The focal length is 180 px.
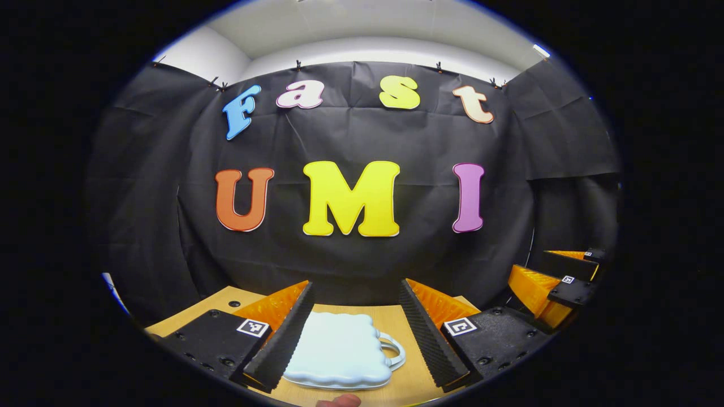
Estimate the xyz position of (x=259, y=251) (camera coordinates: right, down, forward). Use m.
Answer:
(-0.385, 0.197, 0.577)

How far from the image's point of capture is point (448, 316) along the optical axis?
0.073 meters

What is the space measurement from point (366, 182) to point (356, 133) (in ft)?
0.700

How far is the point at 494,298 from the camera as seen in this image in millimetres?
579

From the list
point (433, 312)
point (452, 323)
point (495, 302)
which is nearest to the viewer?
point (452, 323)

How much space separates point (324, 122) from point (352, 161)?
21.6cm

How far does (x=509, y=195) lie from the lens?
60.3 centimetres

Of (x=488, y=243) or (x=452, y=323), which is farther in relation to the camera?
(x=488, y=243)

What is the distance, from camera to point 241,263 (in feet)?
1.873

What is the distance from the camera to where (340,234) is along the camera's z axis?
1.919 feet

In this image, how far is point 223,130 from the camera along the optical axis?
0.591m

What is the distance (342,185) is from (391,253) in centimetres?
30.9

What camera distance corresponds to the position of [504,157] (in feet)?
1.995

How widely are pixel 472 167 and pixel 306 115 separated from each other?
2.291 ft

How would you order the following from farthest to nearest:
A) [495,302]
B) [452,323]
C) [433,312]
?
1. [495,302]
2. [433,312]
3. [452,323]

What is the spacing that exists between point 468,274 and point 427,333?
70.4 cm

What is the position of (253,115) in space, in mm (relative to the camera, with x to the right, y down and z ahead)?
(-486, -459, 597)

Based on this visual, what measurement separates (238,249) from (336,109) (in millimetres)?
739

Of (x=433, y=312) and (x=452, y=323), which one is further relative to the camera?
(x=433, y=312)

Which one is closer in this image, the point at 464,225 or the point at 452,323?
the point at 452,323

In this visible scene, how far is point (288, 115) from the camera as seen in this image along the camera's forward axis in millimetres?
600

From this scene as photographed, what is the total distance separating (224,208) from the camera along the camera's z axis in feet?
1.904

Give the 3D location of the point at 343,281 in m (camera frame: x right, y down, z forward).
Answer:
(-0.063, 0.309, 0.581)
